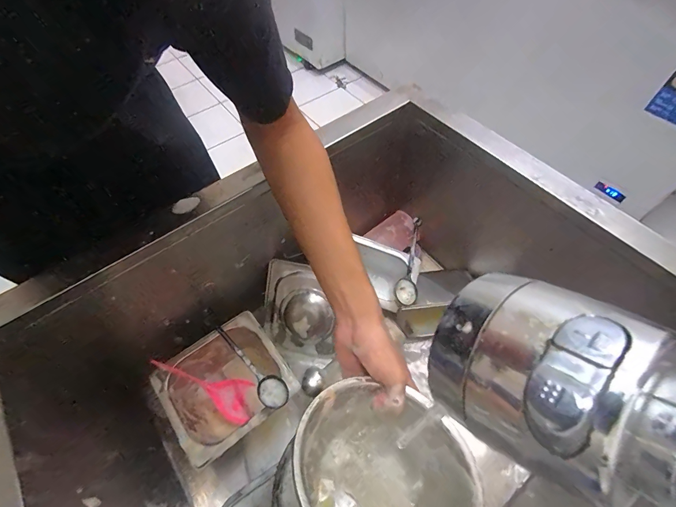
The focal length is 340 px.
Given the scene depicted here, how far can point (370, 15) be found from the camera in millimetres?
1932

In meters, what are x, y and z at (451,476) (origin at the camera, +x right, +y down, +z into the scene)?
(0.117, 0.229, 0.346)

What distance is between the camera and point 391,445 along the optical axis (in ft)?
1.311

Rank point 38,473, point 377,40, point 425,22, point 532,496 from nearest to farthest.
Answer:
1. point 38,473
2. point 532,496
3. point 425,22
4. point 377,40

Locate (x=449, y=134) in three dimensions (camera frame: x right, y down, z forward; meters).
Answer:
(0.168, -0.180, 0.509)

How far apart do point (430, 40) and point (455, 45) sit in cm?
17.0

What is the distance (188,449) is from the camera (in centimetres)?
47.3

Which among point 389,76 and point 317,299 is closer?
point 317,299

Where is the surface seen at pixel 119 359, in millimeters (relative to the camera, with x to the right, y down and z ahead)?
(-305, 148, 471)

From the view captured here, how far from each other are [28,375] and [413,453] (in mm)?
432

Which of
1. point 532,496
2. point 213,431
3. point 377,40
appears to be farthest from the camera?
point 377,40

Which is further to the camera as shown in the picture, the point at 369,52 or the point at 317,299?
the point at 369,52

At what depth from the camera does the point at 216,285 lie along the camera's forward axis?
0.569 m

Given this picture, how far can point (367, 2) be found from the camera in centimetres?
188.5

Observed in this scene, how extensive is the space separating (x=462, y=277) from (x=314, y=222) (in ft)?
1.167

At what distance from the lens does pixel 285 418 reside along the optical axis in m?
0.570

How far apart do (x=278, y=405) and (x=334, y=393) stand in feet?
0.593

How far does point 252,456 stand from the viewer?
0.558 metres

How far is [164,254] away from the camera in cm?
49.6

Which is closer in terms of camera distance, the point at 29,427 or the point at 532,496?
the point at 29,427

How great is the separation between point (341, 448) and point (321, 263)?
21.5 centimetres

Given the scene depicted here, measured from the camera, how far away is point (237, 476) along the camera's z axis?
0.555 m

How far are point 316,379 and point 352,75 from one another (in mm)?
2069
